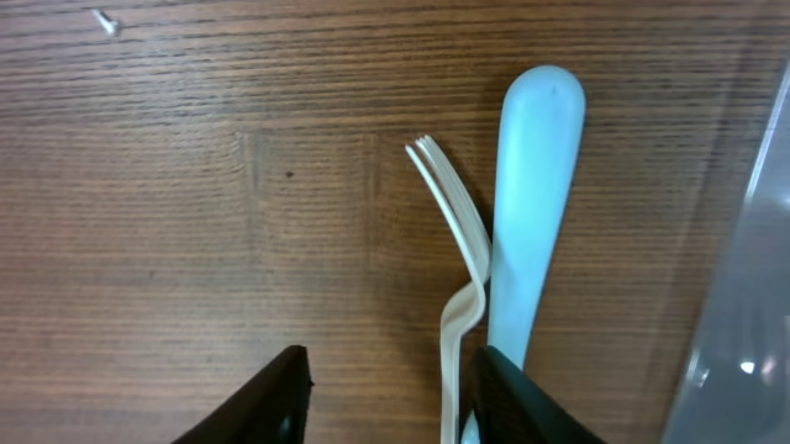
[INFO] jaw tip to the white fork distance: 4.0 centimeters
